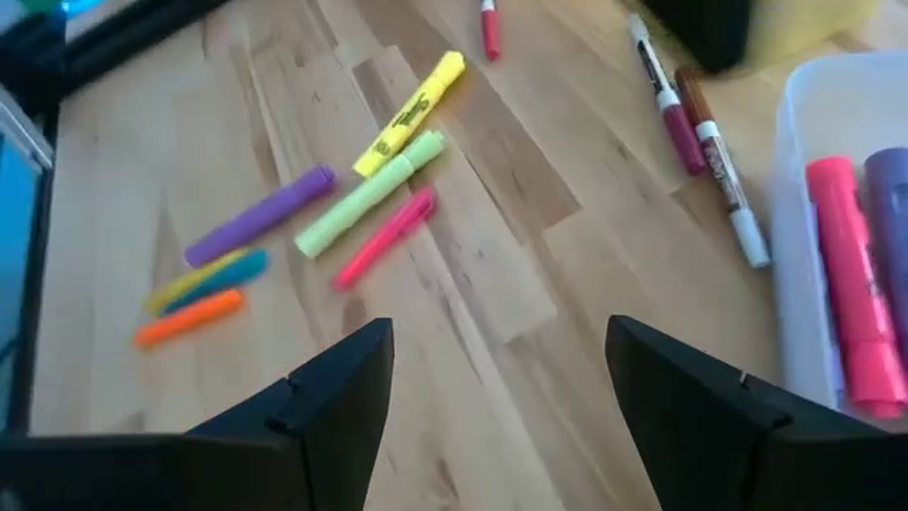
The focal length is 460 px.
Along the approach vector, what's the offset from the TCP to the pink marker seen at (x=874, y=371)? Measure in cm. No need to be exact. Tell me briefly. Roughly 6 centimeters ahead of the tips.
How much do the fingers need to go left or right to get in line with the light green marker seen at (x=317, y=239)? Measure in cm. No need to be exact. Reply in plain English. For the light green marker seen at (x=317, y=239): 11 centimeters to the left.
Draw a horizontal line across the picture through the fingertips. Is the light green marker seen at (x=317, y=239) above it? Yes.
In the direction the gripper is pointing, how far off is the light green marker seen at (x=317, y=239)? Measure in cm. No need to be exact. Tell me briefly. 19 centimeters.
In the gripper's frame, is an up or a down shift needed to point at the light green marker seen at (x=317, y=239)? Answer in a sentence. In the gripper's own frame, the vertical direction toward the light green marker seen at (x=317, y=239) is down.
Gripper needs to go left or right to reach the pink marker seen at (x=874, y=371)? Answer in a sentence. That's right.
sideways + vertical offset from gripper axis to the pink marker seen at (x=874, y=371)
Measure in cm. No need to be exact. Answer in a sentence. Aligning the claw with the pink marker seen at (x=874, y=371) in the gripper's frame takes 15 centimeters to the right and 5 centimeters down.
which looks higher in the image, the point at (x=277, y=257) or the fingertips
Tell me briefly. The point at (x=277, y=257) is higher in the image.
